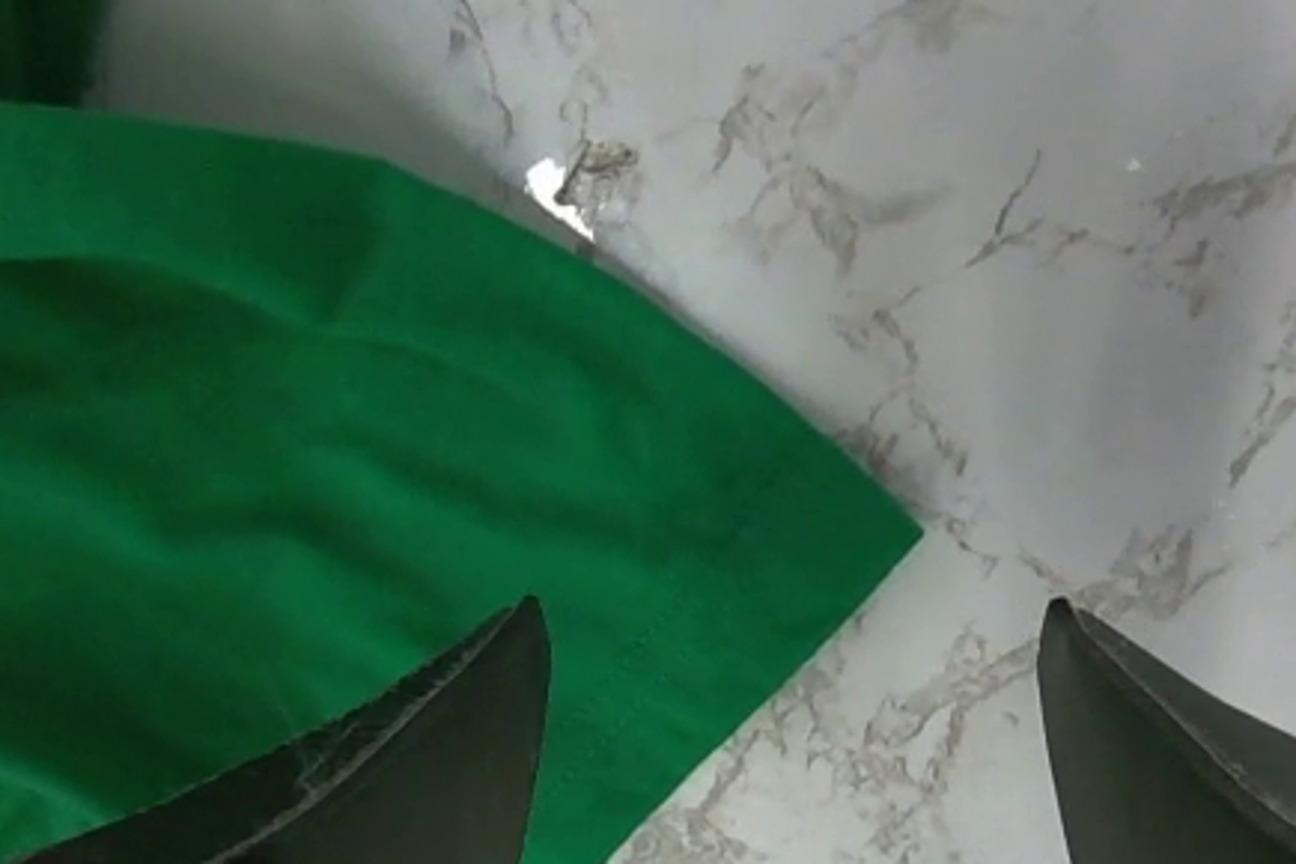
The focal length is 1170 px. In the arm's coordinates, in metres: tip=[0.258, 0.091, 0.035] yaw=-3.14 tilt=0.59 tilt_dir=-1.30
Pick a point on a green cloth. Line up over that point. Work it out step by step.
Green cloth: at (230, 412)
Spot straight below the gripper: (822, 562)
Gap right in the picture ≈ -0.086 m
Gap up in the picture ≈ 0.023 m
Picture right, in the arm's axes = (cos(yaw), sin(yaw)) = (cos(-3.14), sin(-3.14)) = (-1.000, -0.002)
Picture up, in the arm's axes = (-sin(yaw), cos(yaw)) = (0.002, -1.000)
Move = gap right × picture right + gap up × picture up = -0.086 × (-1.000, -0.002) + 0.023 × (0.002, -1.000) = (0.086, -0.023) m
Target = tip + move = (0.258, 0.091) + (0.086, -0.023) = (0.344, 0.068) m
Length of the move = √(0.086² + (-0.023)²) = 0.089 m
Lined up before the move (within 0.02 m)? 0.089 ≥ 0.02, so no
